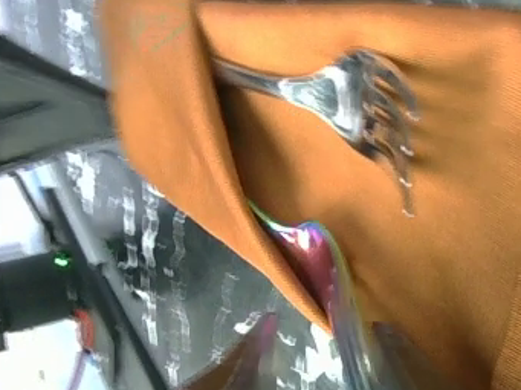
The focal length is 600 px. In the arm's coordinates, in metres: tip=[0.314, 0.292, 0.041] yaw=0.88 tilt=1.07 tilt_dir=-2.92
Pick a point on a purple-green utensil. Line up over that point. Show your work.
Purple-green utensil: pixel (343, 291)
Going straight down, the gripper lands at: (381, 313)
Error right in the picture ≈ -0.013 m
Error up in the picture ≈ 0.003 m
Picture right, in the arm's axes = (cos(yaw), sin(yaw)) = (cos(0.88), sin(0.88)) = (0.637, 0.771)
Picture up, in the arm's axes = (-sin(yaw), cos(yaw)) = (-0.771, 0.637)
Move = error right * picture right + error up * picture up = -0.013 * (0.637, 0.771) + 0.003 * (-0.771, 0.637) = (-0.011, -0.008) m
Target = tip + move = (0.314, 0.292) + (-0.011, -0.008) = (0.303, 0.284) m
Length of the move = sqrt((-0.011)^2 + (-0.008)^2) = 0.014 m
Lined up before moving (within 0.02 m)? 0.014 < 0.02, so yes
